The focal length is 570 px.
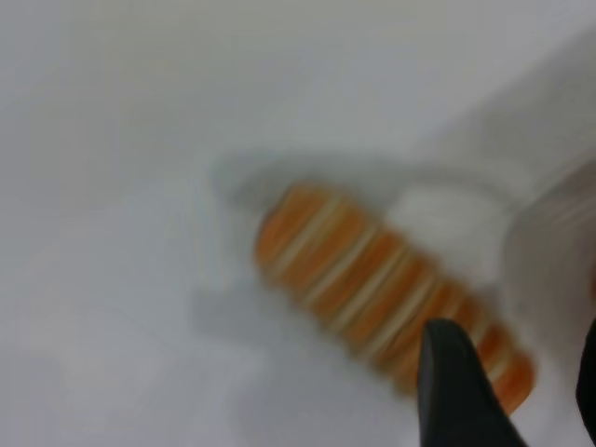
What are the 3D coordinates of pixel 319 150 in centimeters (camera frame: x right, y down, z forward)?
(0.9, -4.3, 30.6)

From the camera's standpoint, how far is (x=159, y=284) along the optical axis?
0.31 metres

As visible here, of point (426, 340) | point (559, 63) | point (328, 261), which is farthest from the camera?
point (559, 63)

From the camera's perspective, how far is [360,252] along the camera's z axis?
267 mm

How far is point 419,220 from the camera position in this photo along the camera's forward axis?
30.4 cm

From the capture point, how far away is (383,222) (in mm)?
305

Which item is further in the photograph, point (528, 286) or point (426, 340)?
point (528, 286)

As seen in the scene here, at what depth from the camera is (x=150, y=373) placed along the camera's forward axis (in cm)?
31.3

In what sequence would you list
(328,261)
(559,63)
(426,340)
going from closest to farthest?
(426,340) → (328,261) → (559,63)

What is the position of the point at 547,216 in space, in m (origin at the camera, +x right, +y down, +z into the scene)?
(0.127, -0.007, 0.301)

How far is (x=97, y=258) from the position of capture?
1.025 feet

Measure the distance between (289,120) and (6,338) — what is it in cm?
19.6

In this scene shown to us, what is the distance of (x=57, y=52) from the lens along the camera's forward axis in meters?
0.32

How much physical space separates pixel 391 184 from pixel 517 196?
66 mm

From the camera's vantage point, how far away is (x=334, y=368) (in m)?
0.31

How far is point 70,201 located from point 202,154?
77 mm

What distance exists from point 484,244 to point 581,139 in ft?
0.24

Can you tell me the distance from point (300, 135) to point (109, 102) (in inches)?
4.17

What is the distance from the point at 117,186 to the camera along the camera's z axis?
31.2 centimetres

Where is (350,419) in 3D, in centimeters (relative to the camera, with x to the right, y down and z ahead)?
(2.5, 10.2, 30.9)

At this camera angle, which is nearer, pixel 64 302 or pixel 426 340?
pixel 426 340

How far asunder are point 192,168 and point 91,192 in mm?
56

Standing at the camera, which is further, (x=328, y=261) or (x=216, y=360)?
(x=216, y=360)
